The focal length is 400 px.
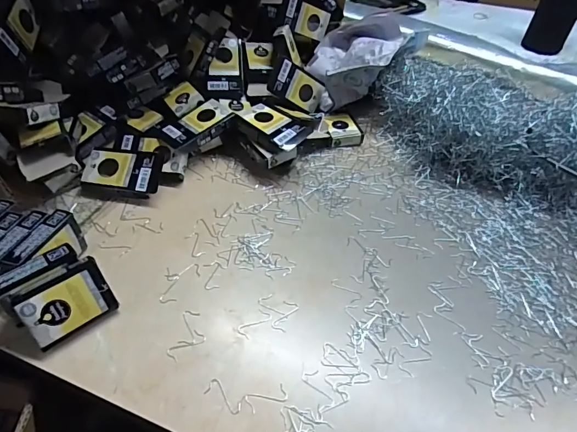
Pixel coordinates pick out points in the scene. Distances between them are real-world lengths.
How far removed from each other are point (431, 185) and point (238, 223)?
0.893 feet

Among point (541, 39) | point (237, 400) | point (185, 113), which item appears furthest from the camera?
point (541, 39)

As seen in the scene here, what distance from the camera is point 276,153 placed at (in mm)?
517

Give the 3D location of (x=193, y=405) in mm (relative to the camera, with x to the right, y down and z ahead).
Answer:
(-81, 161, 340)

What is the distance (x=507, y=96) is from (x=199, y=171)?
41.3 cm

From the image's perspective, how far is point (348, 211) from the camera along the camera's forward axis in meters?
0.514

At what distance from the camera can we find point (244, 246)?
463 mm

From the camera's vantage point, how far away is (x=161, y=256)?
0.447 meters

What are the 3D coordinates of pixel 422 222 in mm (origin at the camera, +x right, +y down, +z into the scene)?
(169, 8, 508)

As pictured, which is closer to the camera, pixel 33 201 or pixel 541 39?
pixel 33 201

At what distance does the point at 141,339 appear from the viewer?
380mm

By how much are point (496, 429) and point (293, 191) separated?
335 millimetres

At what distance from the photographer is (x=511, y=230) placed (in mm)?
503

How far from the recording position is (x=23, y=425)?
36.3 cm

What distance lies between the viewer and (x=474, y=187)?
550 mm

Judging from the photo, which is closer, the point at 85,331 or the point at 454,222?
the point at 85,331

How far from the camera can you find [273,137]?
0.515m

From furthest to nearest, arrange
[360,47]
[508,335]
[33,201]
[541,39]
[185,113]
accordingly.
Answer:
[541,39] > [360,47] > [185,113] > [33,201] > [508,335]

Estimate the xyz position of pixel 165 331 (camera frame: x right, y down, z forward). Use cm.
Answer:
(-11.8, 11.2, 38.5)

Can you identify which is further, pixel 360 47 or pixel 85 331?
pixel 360 47

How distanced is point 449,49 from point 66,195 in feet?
2.262

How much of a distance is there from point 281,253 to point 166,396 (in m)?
0.189

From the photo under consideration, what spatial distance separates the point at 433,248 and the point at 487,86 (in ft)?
0.737
